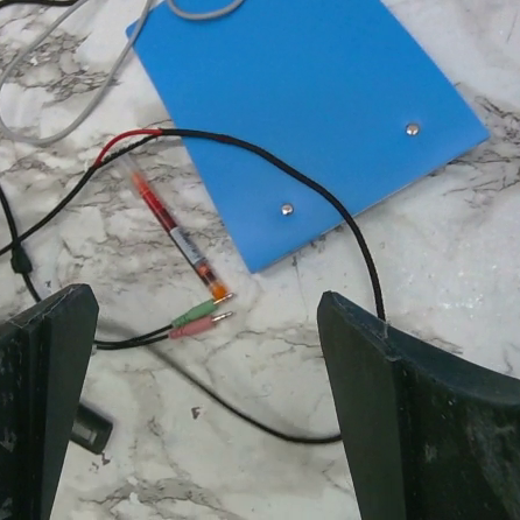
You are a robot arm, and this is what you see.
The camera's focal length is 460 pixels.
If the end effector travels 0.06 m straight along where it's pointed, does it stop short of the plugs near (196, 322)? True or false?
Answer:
True
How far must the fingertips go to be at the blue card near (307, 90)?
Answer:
20.5 cm
